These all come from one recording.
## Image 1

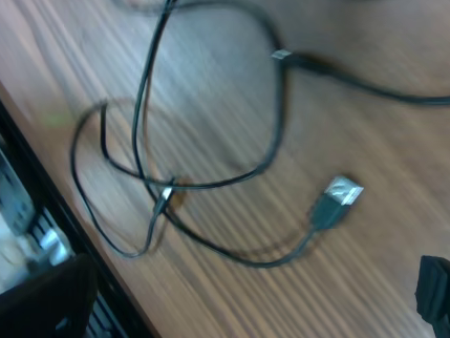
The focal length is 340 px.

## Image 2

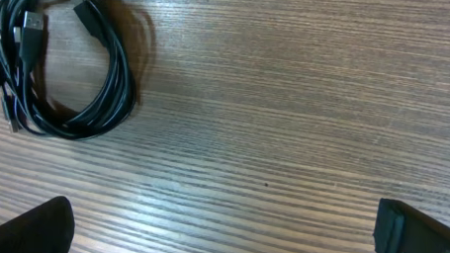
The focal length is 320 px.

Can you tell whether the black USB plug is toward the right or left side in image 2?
left
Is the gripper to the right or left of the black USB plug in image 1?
left
